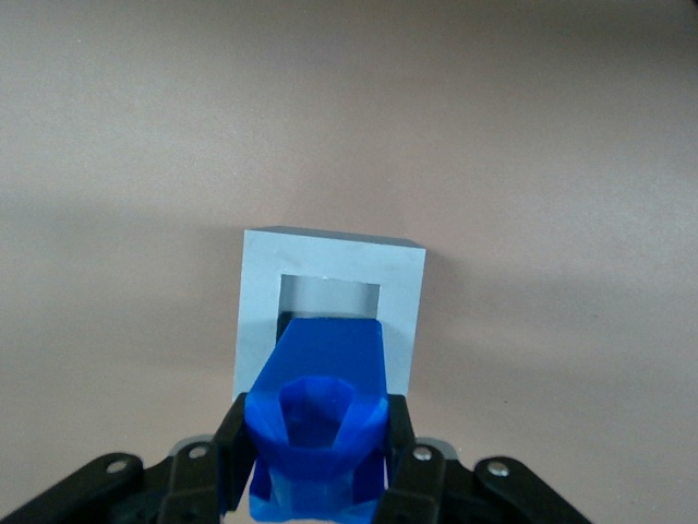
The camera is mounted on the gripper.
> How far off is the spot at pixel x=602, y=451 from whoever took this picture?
29.4 cm.
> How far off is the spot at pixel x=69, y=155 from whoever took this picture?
28.0 cm.
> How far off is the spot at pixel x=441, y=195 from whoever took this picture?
27.9 cm.
